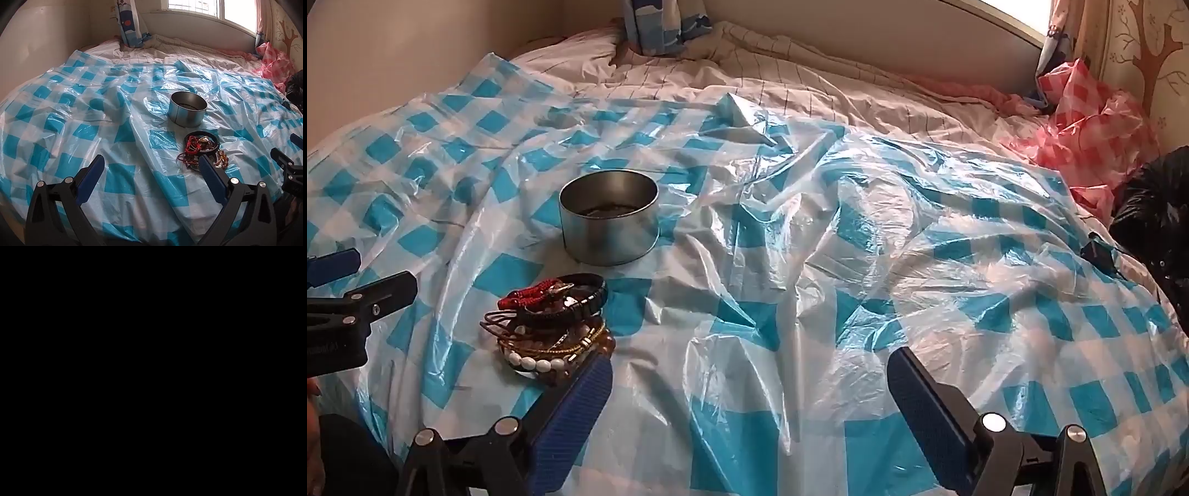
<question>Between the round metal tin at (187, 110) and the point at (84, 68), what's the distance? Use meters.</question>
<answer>About 0.520 m</answer>
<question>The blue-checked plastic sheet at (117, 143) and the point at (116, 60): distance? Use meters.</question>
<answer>About 0.653 m</answer>
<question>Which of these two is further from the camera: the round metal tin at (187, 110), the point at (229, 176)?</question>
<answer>The round metal tin at (187, 110)</answer>
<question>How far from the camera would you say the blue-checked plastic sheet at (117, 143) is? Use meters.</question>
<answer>About 0.236 m</answer>
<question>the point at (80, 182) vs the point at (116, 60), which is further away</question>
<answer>The point at (116, 60)</answer>
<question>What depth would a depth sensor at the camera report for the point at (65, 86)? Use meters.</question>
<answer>About 0.336 m</answer>
